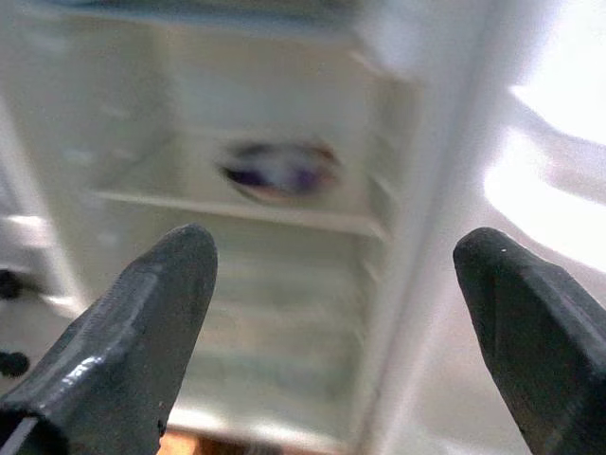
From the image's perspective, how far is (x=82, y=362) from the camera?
55 mm

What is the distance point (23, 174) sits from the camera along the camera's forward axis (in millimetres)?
376

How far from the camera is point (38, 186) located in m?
0.394

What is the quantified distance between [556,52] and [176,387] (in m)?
0.246

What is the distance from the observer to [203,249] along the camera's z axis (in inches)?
3.64

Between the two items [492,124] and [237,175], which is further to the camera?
[237,175]

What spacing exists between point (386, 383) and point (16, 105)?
489 millimetres

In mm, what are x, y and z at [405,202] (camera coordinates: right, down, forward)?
(116, -21, 425)

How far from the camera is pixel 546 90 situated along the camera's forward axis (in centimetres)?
21.5

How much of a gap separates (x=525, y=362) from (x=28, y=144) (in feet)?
1.467

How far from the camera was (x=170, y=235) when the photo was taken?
89mm

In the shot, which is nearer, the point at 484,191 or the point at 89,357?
the point at 89,357

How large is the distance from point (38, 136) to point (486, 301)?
0.443 meters

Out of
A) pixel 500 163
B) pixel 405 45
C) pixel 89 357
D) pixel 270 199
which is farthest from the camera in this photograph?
pixel 270 199

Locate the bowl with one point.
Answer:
[280,171]

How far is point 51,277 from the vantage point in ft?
1.467

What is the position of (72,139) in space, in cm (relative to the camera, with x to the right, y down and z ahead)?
(-26.1, -9.3, 43.1)

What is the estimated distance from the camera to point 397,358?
0.424 metres
